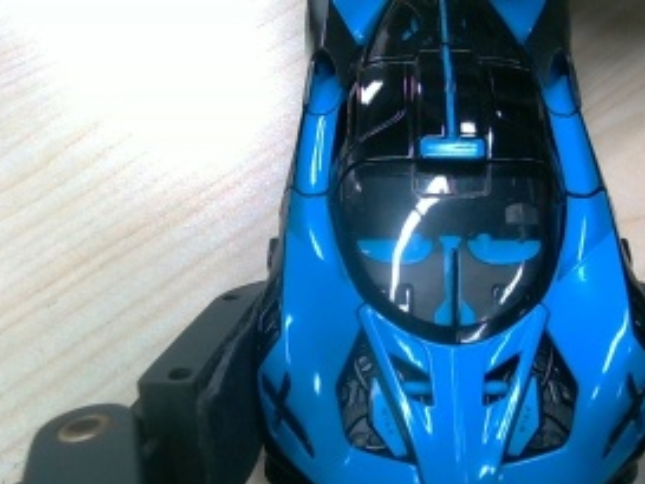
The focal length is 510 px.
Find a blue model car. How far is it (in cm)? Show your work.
Location: (457, 350)
Endpoints: (270, 282), (634, 282)
Apparent size = 634 - 270 = 364 px
Actual size: about 5.6 cm
Depth = focal length * actual size / apparent size = 510 * 5.6 / 364 = 7.8 cm
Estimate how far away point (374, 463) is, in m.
0.072
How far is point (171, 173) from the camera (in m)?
0.135
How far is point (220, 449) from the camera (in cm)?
6.8
